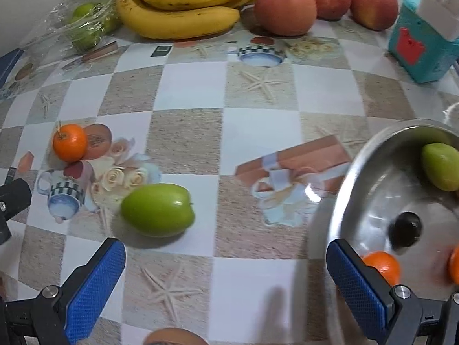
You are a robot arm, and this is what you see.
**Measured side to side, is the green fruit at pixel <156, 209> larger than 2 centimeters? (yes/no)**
yes

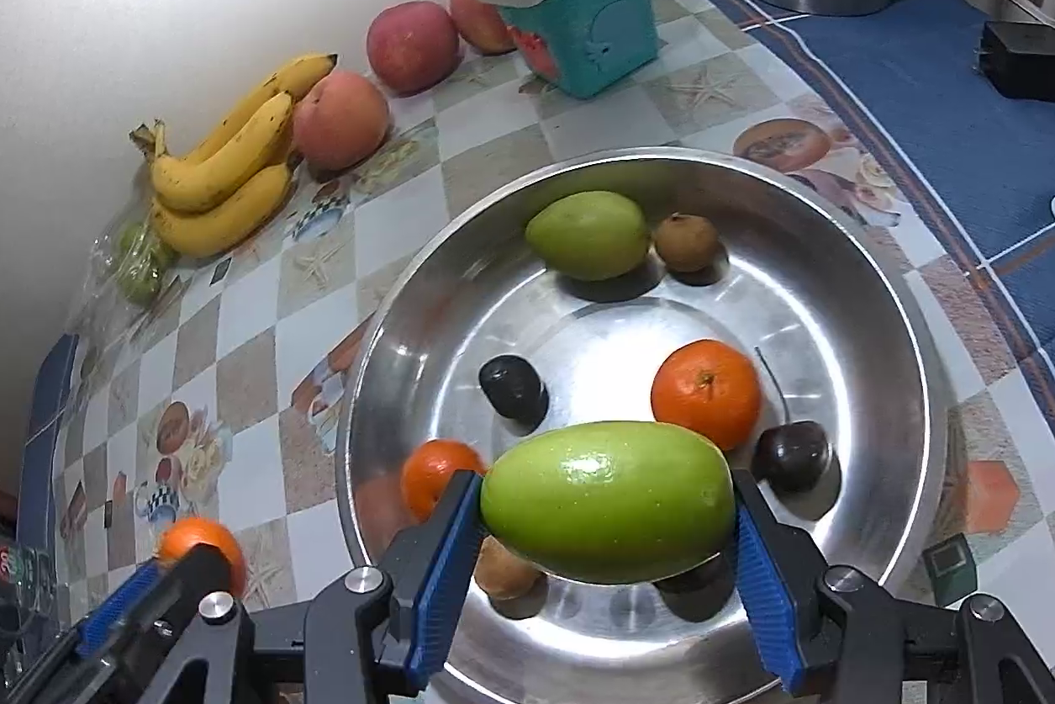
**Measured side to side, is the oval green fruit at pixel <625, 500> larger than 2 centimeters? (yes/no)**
yes

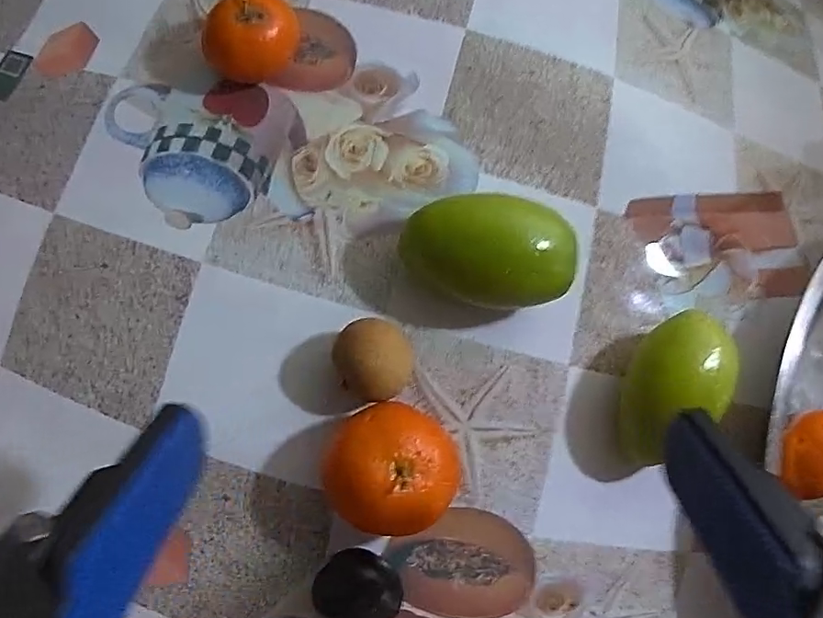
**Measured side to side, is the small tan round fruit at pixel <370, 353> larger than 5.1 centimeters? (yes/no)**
no

